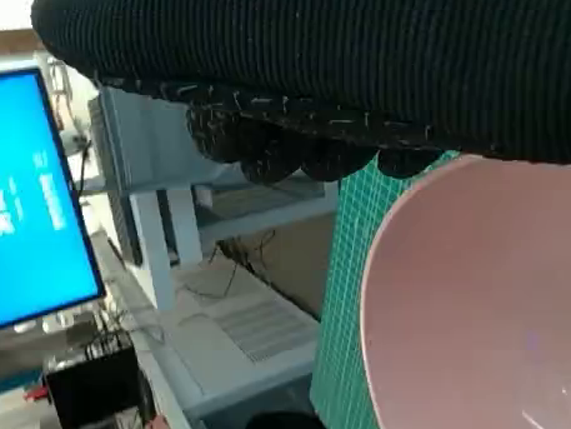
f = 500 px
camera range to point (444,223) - 175 millimetres
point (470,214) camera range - 175 millimetres
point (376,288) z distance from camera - 194 millimetres
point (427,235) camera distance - 179 millimetres
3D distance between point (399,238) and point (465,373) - 80 millimetres
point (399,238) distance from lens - 176 millimetres
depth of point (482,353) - 213 millimetres
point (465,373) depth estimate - 214 millimetres
